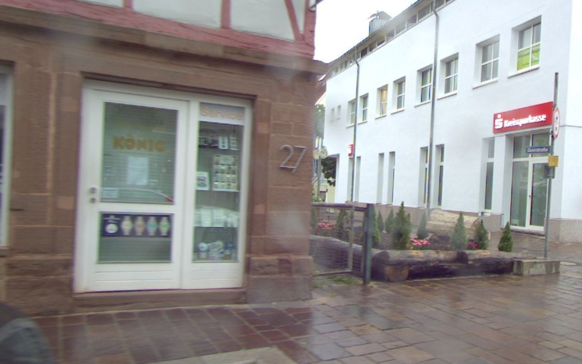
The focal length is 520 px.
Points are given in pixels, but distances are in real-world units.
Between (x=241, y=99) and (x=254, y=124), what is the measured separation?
1.11 feet

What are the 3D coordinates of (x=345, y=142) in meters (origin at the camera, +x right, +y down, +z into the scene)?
(3.46, -2.37, 32.63)

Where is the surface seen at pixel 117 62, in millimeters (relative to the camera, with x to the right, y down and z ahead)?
(-1789, -1191, 5729)

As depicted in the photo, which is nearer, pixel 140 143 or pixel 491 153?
pixel 140 143

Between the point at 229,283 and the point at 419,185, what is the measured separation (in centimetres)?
1802

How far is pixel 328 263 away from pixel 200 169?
276 centimetres

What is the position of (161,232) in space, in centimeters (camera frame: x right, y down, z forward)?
(-145, 55, 610)

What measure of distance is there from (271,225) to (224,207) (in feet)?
2.26

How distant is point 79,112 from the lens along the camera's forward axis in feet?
18.9

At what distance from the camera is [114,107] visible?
244 inches

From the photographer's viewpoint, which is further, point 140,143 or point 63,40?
point 140,143

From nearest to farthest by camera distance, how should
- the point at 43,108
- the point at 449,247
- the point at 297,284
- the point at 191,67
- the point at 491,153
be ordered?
1. the point at 43,108
2. the point at 191,67
3. the point at 297,284
4. the point at 449,247
5. the point at 491,153

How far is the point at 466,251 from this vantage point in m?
8.44

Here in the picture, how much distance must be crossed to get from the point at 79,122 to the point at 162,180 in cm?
110

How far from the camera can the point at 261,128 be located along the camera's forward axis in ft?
20.7

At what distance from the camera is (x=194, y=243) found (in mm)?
6353

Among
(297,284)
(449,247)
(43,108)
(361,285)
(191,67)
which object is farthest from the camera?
(449,247)

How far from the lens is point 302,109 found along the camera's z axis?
648 cm

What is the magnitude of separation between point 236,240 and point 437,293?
389 cm

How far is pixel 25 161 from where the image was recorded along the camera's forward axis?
17.9 ft

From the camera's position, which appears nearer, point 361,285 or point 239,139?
point 239,139

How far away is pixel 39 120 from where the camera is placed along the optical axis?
216 inches

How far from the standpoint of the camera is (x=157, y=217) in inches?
240
